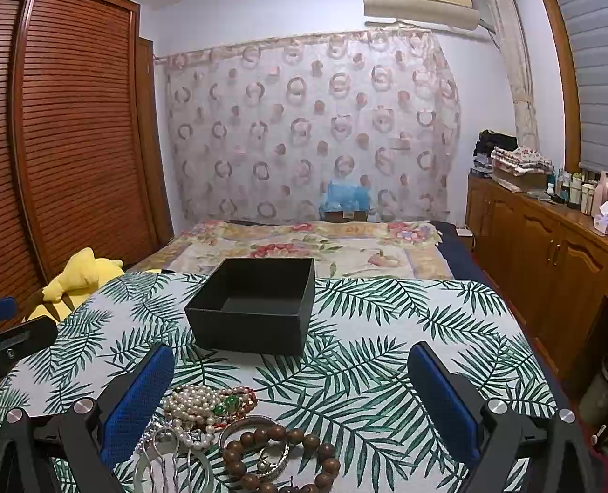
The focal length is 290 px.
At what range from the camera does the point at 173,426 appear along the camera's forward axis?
0.190 metres

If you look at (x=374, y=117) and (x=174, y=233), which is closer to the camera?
(x=374, y=117)

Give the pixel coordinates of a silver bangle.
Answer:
(246, 423)

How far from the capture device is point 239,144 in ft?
6.948

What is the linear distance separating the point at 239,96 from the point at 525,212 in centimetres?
209.3

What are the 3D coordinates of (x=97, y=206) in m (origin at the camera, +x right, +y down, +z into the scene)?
(-0.871, -0.186, 0.984)

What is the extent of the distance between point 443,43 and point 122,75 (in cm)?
217.2

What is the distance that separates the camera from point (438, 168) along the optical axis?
1.958 metres

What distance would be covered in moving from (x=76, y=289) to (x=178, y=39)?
2330mm

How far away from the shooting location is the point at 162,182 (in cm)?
223.4

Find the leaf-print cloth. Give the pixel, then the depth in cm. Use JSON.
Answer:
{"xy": [386, 324], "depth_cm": 33.0}

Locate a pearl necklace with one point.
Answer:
[195, 401]

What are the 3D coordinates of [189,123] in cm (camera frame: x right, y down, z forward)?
(-92.8, -103.6, 208.2)

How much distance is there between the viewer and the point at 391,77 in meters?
1.794

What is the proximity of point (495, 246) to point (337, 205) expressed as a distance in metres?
1.182

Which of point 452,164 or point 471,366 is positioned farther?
point 452,164

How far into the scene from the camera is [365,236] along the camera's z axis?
4.602 feet

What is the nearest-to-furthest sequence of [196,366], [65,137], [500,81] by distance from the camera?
[196,366]
[65,137]
[500,81]

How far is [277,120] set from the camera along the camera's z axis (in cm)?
202.9

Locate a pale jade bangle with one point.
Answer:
[174,480]

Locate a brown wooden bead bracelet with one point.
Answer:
[282, 462]

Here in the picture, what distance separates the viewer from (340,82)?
1873 millimetres
